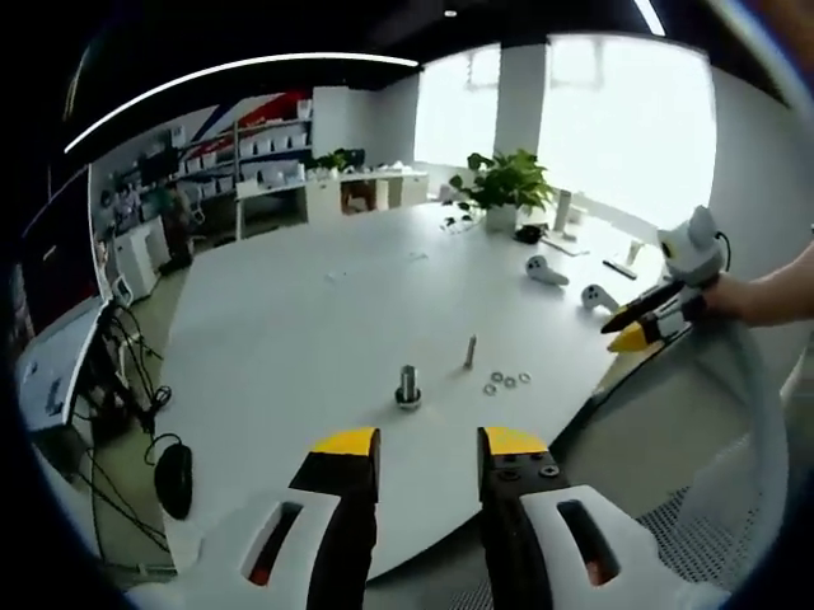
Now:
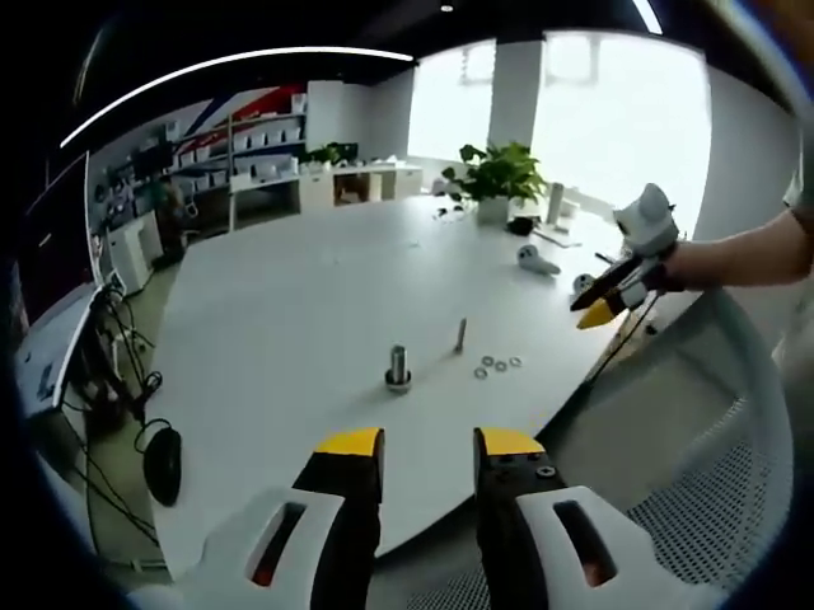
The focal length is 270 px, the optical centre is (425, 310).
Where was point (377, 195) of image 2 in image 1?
[384, 201]
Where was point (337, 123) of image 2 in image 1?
[343, 129]
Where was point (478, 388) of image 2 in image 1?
[488, 404]
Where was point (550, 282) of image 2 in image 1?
[558, 294]
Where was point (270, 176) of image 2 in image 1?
[276, 182]
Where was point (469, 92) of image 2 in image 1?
[475, 97]
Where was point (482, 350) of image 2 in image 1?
[491, 365]
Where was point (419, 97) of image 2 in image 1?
[424, 102]
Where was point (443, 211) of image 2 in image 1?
[450, 221]
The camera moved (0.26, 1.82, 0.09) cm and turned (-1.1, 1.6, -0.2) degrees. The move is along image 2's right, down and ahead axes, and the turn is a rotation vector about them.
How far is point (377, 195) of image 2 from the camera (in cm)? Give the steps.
Same point in image 1: (384, 201)
Lens distortion: too large to triangulate
Estimated depth ≈ 353.2 cm
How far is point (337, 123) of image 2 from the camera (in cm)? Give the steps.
Same point in image 1: (343, 129)
Lens distortion: too large to triangulate
Estimated depth ≈ 410.9 cm
